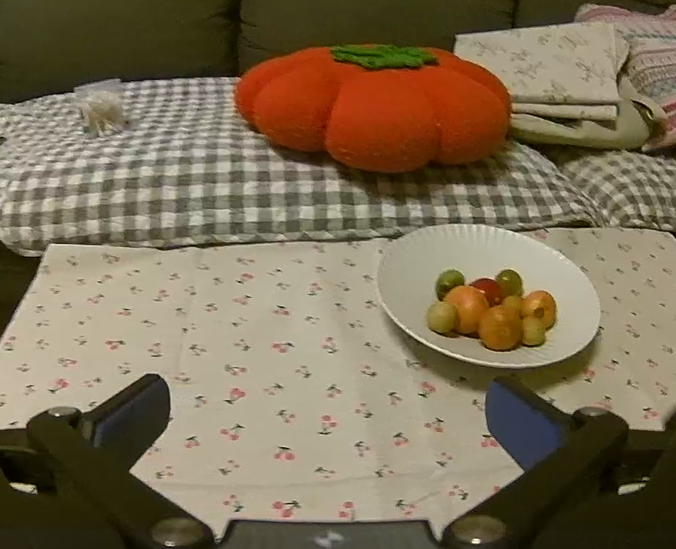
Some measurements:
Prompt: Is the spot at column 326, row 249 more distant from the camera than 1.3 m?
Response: nope

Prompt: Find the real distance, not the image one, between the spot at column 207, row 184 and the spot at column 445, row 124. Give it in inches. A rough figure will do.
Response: 11 in

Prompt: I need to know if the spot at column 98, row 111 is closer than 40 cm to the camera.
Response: nope

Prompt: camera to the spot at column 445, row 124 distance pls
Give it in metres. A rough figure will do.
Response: 0.56 m

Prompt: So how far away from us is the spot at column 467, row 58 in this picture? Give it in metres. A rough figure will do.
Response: 0.85 m

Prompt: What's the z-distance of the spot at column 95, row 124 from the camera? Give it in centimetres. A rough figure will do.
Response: 66 cm

